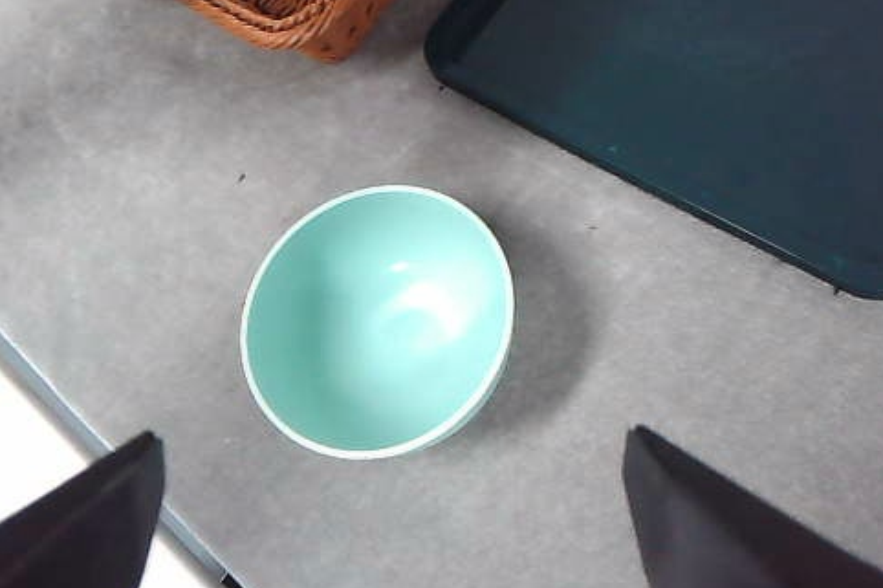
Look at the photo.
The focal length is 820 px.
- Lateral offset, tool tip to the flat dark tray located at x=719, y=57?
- Right 6.1 inches
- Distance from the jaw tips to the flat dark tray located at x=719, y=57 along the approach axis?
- About 11.8 inches
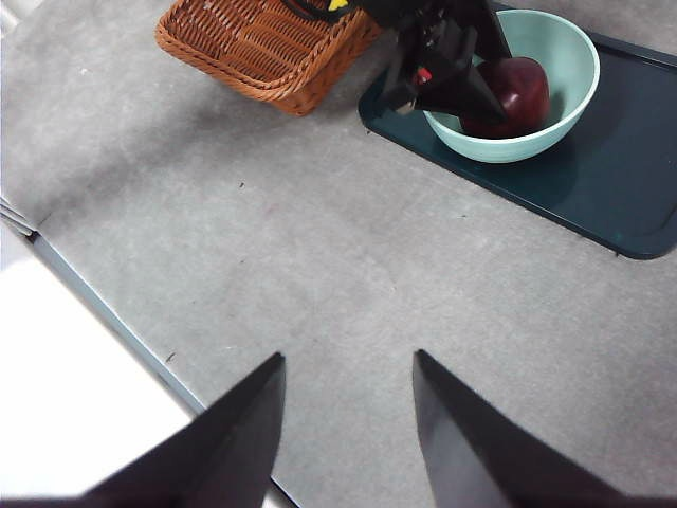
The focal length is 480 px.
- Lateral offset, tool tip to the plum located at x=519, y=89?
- Right 4.5 inches
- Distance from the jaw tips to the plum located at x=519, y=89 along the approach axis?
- About 9.1 inches
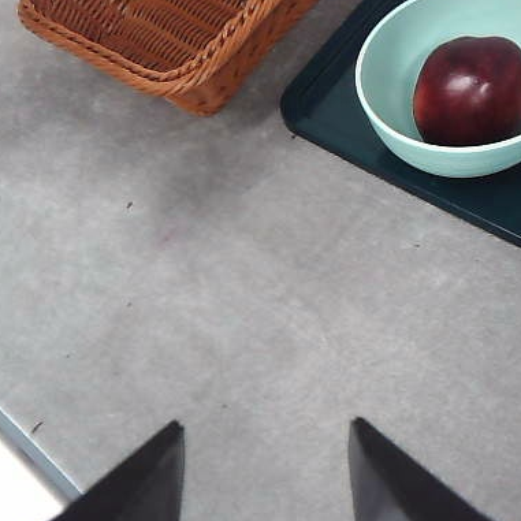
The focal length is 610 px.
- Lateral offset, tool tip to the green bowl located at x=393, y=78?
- Right 3.0 inches
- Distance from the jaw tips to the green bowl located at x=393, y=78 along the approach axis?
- About 11.3 inches
